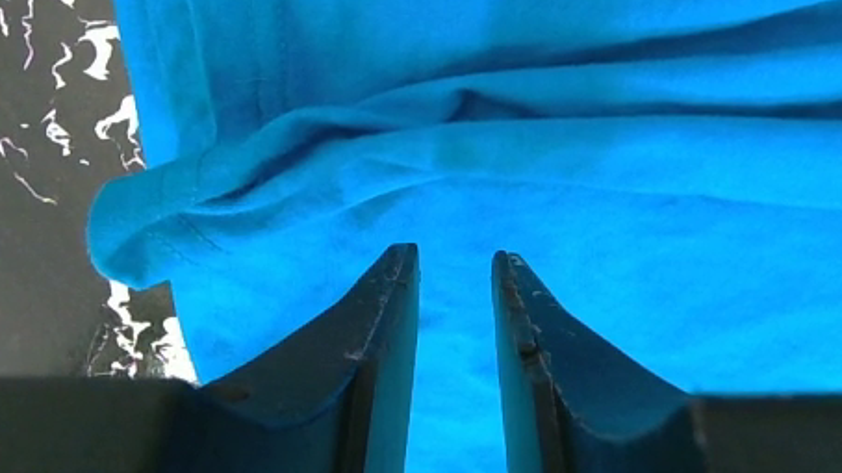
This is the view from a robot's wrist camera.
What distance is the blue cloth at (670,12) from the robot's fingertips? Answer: 0.067 meters
